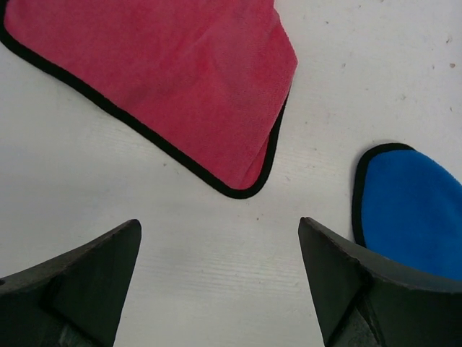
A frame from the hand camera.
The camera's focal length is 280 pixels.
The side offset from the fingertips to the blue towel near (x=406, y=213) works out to 7.5in right.
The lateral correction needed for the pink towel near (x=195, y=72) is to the left.
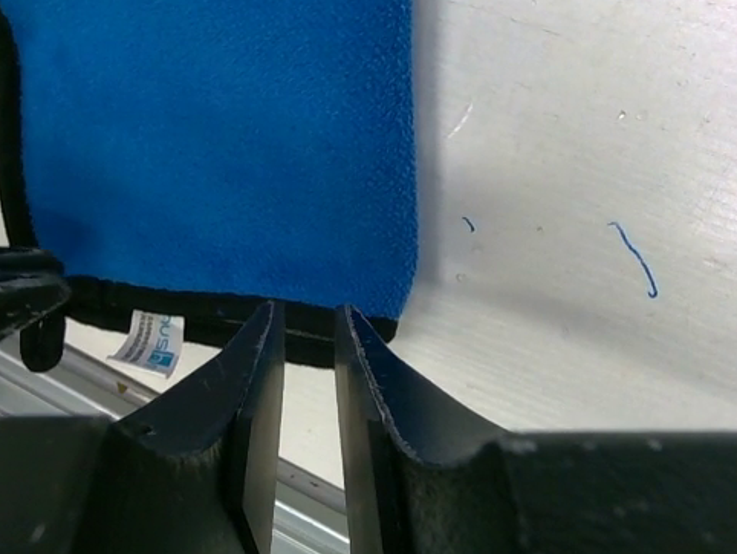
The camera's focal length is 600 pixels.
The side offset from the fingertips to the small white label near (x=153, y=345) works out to 2.1in left.
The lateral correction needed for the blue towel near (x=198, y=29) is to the left.
